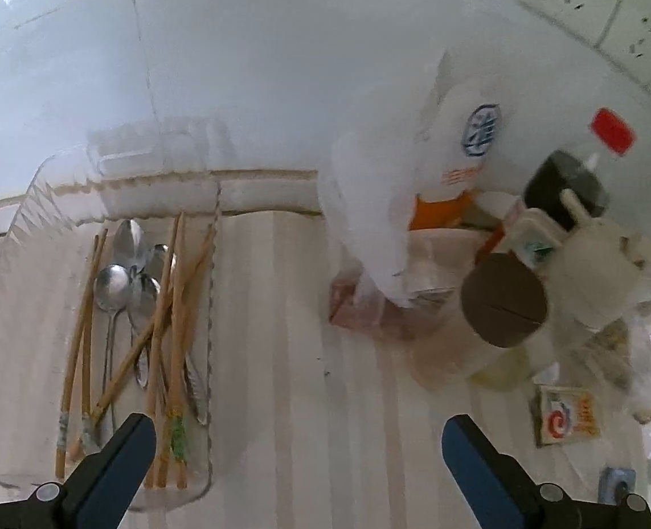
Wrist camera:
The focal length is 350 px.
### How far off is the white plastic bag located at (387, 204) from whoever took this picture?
20.7 centimetres

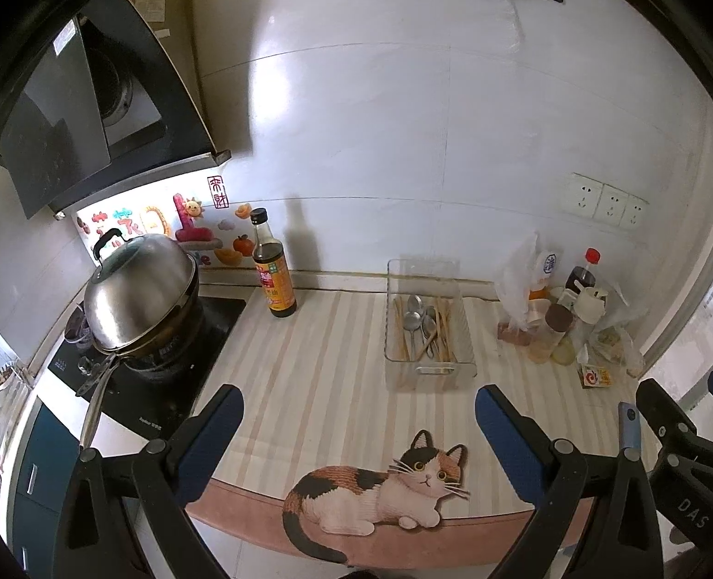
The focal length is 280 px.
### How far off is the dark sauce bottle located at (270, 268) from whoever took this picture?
50.0 centimetres

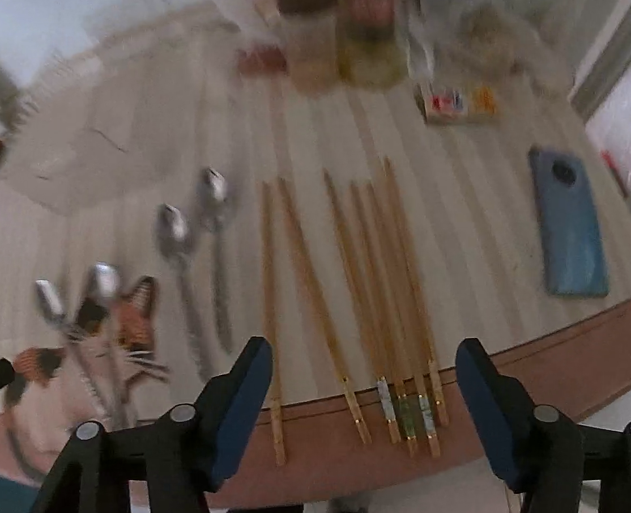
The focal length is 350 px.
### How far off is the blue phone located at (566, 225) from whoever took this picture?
24.4 centimetres

